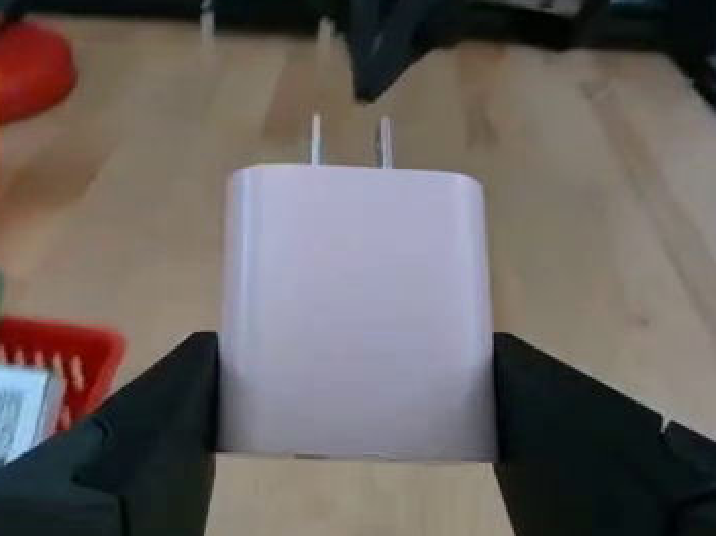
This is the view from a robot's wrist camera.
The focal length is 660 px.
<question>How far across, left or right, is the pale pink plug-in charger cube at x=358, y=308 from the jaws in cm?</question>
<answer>Right 0.2cm.</answer>
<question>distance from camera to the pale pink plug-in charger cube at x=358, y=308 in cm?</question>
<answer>9.3cm.</answer>
